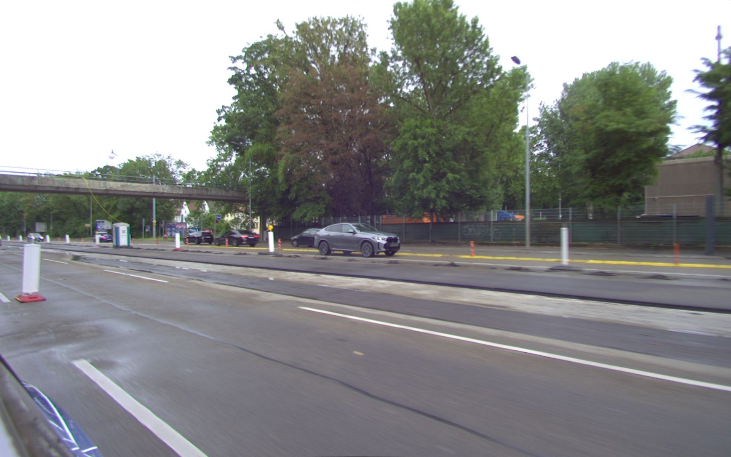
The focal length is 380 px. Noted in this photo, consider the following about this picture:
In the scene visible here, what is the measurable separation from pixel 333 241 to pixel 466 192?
40.6ft

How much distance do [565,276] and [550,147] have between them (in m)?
70.2

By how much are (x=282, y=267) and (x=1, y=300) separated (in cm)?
839

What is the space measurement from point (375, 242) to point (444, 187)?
9926mm

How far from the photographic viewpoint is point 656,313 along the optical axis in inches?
254

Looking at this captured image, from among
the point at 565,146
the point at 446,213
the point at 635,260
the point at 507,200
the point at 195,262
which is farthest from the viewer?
the point at 507,200

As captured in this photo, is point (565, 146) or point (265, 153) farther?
point (565, 146)

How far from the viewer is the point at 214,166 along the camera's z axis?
167 feet

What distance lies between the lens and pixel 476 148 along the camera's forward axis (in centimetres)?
2681

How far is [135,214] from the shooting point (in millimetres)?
74630

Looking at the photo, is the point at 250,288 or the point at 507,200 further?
the point at 507,200

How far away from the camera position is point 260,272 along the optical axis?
14.8m

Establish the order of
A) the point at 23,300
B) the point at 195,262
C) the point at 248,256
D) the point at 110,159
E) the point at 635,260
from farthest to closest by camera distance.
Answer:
the point at 110,159 → the point at 248,256 → the point at 195,262 → the point at 635,260 → the point at 23,300

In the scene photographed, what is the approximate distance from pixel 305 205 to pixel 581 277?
30166 millimetres

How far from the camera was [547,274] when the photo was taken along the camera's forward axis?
1094cm

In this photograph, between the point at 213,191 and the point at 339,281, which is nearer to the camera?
the point at 339,281

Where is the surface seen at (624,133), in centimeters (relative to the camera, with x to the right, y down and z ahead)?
(1380, -476, 1981)

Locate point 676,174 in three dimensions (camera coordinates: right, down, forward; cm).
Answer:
(2975, -480, 3569)

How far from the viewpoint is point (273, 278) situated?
13.2 meters

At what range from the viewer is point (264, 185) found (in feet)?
128

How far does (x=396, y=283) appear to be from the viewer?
10515 millimetres

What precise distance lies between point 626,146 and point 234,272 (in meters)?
21.2

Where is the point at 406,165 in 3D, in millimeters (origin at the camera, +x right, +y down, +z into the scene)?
(3354, -4320, 27322)
